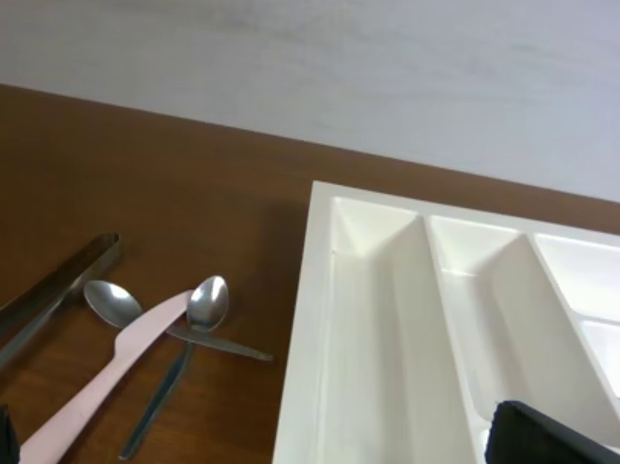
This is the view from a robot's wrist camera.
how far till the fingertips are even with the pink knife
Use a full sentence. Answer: Measured along the approach axis, the fingertips are short of the pink knife by 111mm.
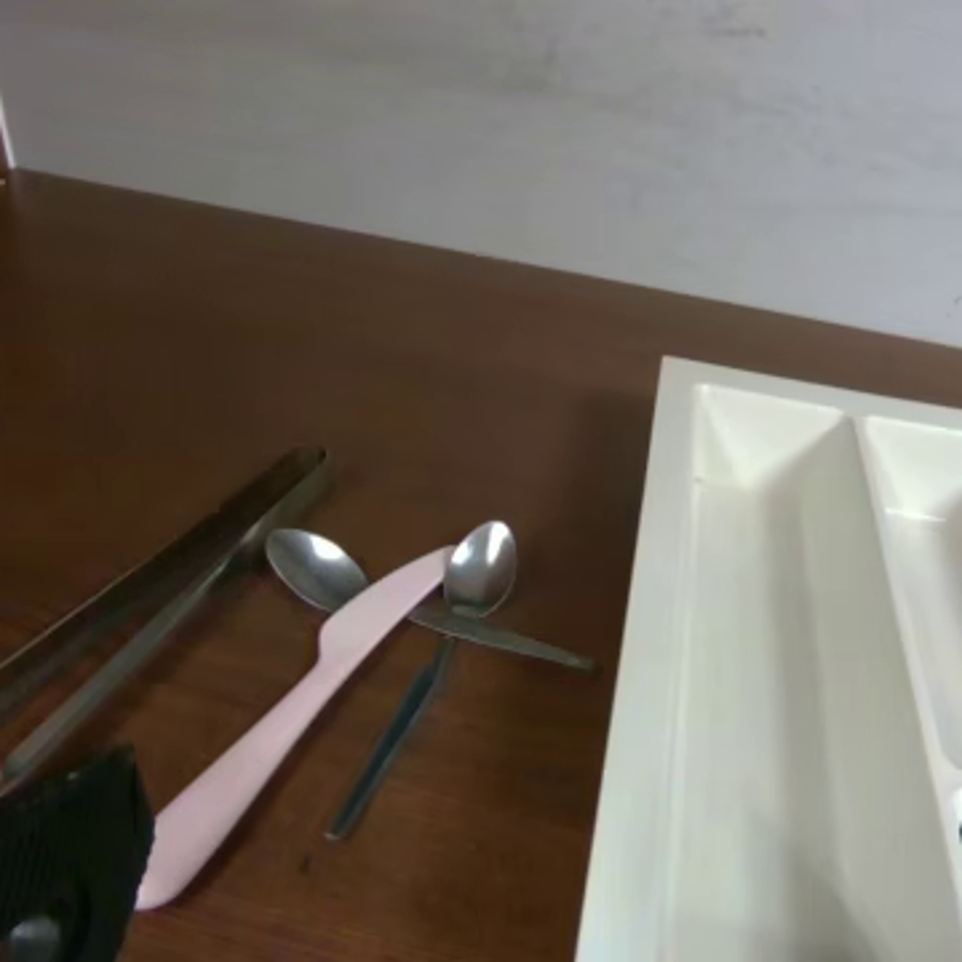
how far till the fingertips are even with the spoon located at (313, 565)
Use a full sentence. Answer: Measured along the approach axis, the fingertips are short of the spoon located at (313, 565) by 210mm.
